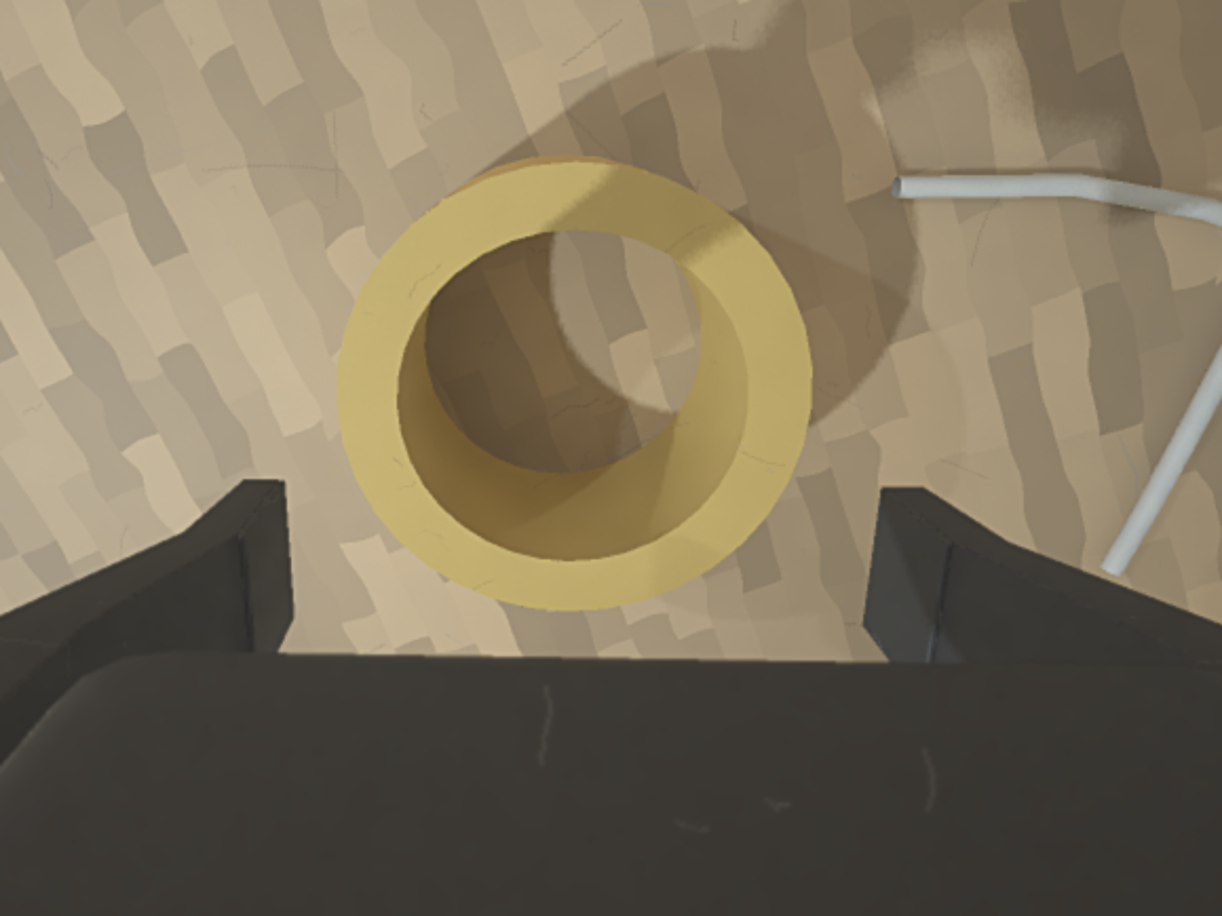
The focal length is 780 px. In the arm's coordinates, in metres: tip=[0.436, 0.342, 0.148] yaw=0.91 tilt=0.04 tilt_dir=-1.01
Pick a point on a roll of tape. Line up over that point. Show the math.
Roll of tape: at (617, 505)
Going straight down, the gripper lands at: (554, 357)
Gap right in the image ~ 0.016 m
Gap up in the image ~ -0.032 m
Image right, in the arm's axes = (cos(yaw), sin(yaw)) = (cos(0.91), sin(0.91)) = (0.614, 0.790)
Image up, in the arm's axes = (-sin(yaw), cos(yaw)) = (-0.790, 0.614)
Move = gap right * image right + gap up * image up = 0.016 * (0.614, 0.790) + (-0.032) * (-0.790, 0.614) = (0.035, -0.007) m
Goal = tip + move = (0.436, 0.342) + (0.035, -0.007) = (0.471, 0.335) m
Length of the move = sqrt(0.035**2 + (-0.007)**2) = 0.036 m
Lined up before moving (within 0.02 m)? 0.036 >= 0.02, so no
